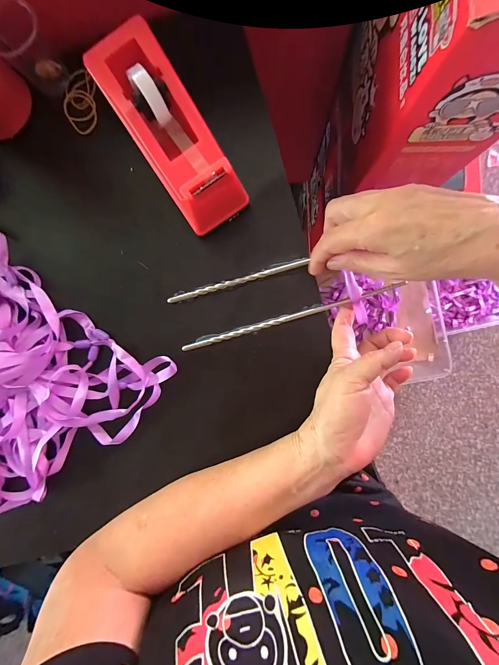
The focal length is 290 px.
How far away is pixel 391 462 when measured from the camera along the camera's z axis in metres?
1.03

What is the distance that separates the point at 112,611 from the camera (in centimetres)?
20.6

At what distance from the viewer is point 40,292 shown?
0.940 feet

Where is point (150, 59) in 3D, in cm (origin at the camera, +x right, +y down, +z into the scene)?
(-7.7, -21.2, 22.7)

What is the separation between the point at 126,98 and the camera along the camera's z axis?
0.23m

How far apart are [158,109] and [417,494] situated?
4.229ft

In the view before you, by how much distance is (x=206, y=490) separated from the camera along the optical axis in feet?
0.81

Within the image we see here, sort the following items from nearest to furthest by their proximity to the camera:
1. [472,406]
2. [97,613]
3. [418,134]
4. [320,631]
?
[320,631] < [97,613] < [418,134] < [472,406]

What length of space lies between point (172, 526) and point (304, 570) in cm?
10.7

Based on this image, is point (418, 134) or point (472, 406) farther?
point (472, 406)

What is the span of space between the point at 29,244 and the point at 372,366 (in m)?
0.39

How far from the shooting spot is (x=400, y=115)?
0.821 feet

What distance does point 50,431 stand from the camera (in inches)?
11.21

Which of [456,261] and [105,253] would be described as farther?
[105,253]

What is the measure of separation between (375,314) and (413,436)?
564 millimetres

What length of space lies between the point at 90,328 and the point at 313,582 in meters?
0.29

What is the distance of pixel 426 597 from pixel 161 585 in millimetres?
188

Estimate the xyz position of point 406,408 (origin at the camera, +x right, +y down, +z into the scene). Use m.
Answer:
(0.555, 0.267, 1.030)

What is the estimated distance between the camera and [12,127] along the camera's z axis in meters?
0.30

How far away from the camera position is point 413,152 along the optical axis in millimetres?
289

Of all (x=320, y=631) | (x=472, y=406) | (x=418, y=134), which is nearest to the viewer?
(x=320, y=631)

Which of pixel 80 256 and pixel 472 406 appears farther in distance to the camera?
pixel 472 406

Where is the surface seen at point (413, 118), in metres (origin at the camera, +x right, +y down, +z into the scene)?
(0.137, -0.179, 0.244)
